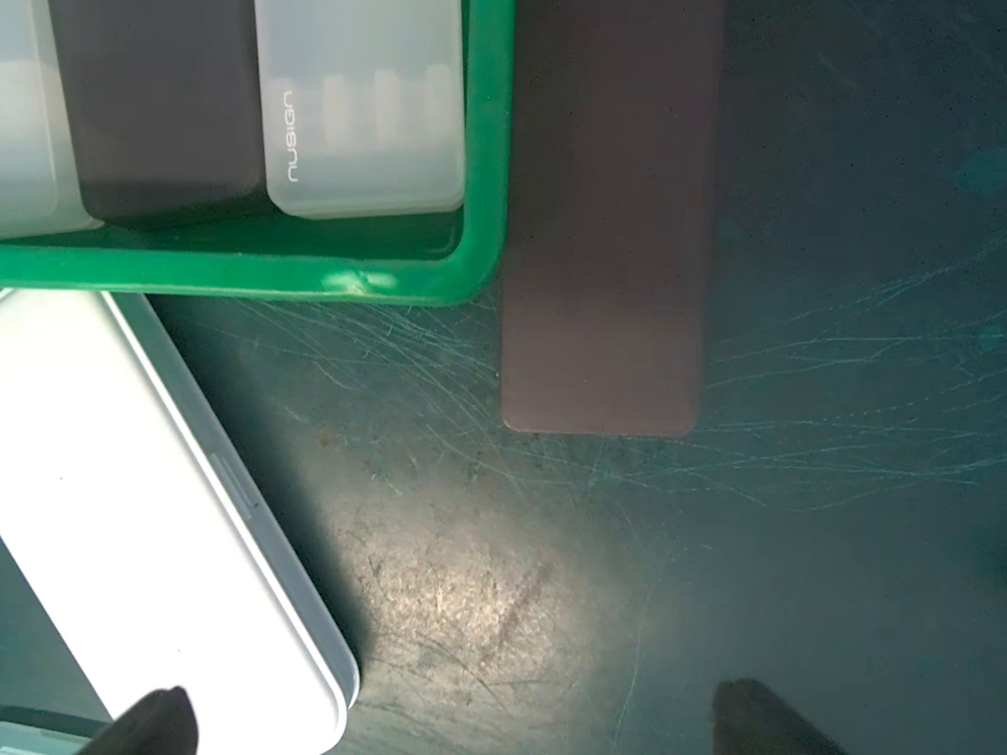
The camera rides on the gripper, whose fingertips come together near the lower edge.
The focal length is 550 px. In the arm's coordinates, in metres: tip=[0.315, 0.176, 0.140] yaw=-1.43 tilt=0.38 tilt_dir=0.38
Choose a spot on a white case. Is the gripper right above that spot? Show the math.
White case: pixel (62, 400)
Where the gripper would land: (476, 519)
Gap right in the image ~ -0.152 m
Gap up in the image ~ 0.045 m
Image right, in the arm's axes = (cos(yaw), sin(yaw)) = (cos(-1.43), sin(-1.43)) = (0.140, -0.990)
Image up, in the arm's axes = (-sin(yaw), cos(yaw)) = (0.990, 0.140)
Move = gap right * image right + gap up * image up = -0.152 * (0.140, -0.990) + 0.045 * (0.990, 0.140) = (0.023, 0.157) m
Goal = tip + move = (0.315, 0.176) + (0.023, 0.157) = (0.338, 0.333) m
Distance to move = sqrt(0.023**2 + 0.157**2) = 0.159 m
Lined up (within 0.02 m)? 0.159 >= 0.02, so no
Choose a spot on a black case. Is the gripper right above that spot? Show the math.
Black case: pixel (150, 9)
Where the gripper would land: (476, 519)
Gap right in the image ~ -0.108 m
Gap up in the image ~ 0.166 m
Image right, in the arm's axes = (cos(yaw), sin(yaw)) = (cos(-1.43), sin(-1.43)) = (0.140, -0.990)
Image up, in the arm's axes = (-sin(yaw), cos(yaw)) = (0.990, 0.140)
Move = gap right * image right + gap up * image up = -0.108 * (0.140, -0.990) + 0.166 * (0.990, 0.140) = (0.149, 0.130) m
Goal = tip + move = (0.315, 0.176) + (0.149, 0.130) = (0.464, 0.306) m
Distance to move = sqrt(0.149**2 + 0.130**2) = 0.198 m
Lined up (within 0.02 m)? 0.198 >= 0.02, so no
